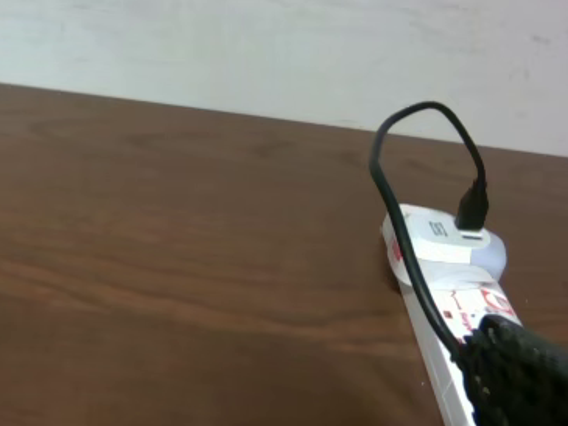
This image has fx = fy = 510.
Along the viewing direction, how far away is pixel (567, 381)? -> about 7.6 cm
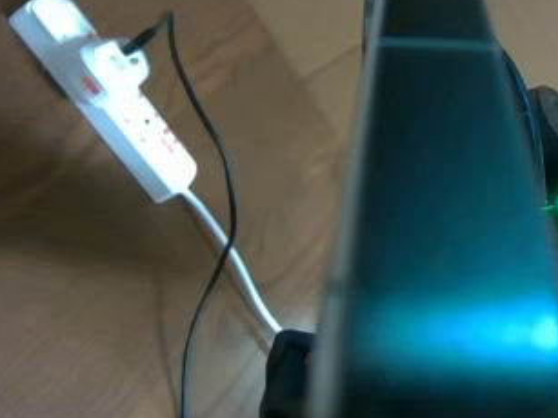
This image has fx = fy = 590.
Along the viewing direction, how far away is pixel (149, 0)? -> about 72.4 cm
